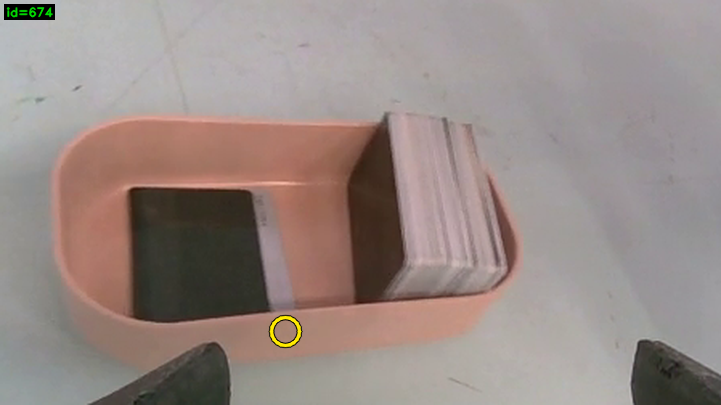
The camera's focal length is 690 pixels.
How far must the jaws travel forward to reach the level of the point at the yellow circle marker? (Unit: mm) About 70mm
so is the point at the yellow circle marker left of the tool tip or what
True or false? True
